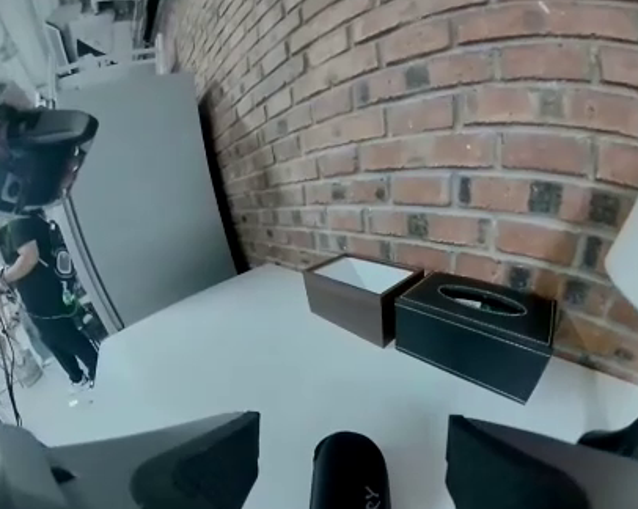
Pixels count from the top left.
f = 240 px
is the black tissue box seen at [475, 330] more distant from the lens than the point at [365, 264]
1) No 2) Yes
1
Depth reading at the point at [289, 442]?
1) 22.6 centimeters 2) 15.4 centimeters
1
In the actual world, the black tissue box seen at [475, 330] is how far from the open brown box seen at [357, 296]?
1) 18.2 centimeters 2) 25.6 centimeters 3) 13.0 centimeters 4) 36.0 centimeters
1
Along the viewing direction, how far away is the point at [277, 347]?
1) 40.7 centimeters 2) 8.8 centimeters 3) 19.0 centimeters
1
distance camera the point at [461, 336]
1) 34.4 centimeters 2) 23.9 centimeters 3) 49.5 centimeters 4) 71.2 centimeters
2
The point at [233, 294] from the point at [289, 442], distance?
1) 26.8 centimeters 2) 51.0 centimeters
2
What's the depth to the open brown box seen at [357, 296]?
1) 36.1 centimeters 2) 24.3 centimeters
1
